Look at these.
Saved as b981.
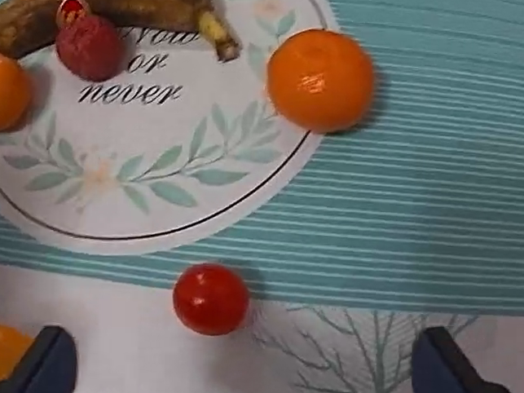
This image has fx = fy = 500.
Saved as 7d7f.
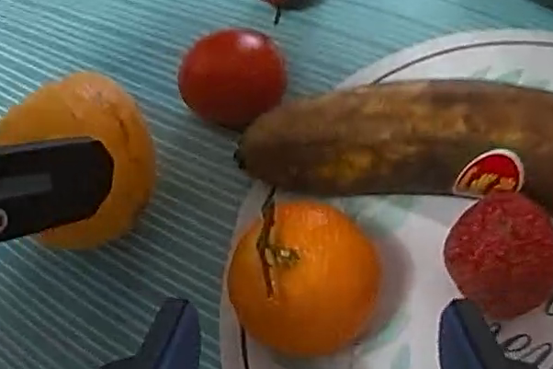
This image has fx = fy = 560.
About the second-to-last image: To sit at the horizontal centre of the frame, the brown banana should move right.
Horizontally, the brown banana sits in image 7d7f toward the right.
